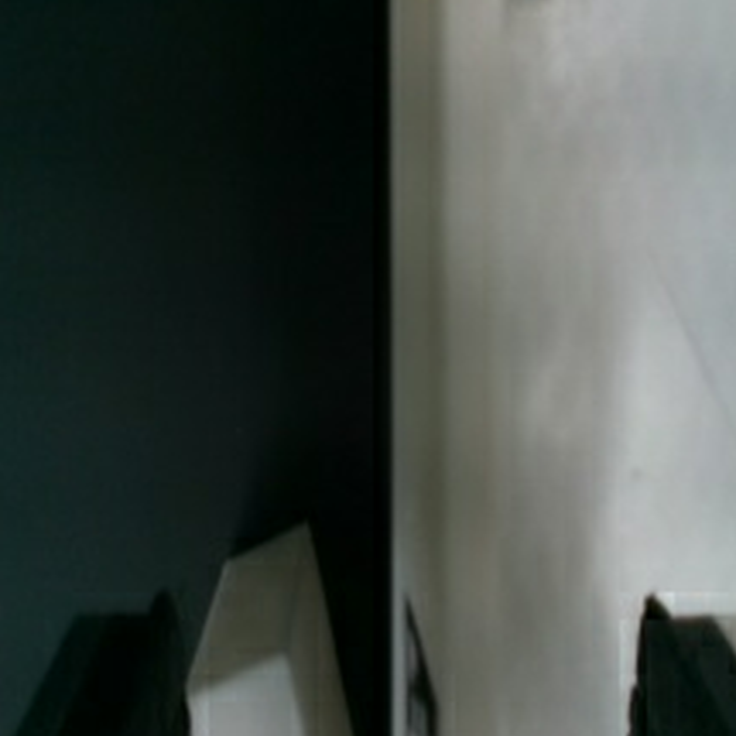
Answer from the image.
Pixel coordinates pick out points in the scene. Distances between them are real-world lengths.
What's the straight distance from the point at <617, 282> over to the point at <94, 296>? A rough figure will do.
0.12 m.
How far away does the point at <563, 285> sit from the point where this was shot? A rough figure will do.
0.12 m.
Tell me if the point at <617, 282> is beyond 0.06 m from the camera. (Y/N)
Y.
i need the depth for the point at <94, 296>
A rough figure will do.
0.12 m.
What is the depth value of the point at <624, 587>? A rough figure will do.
0.13 m.
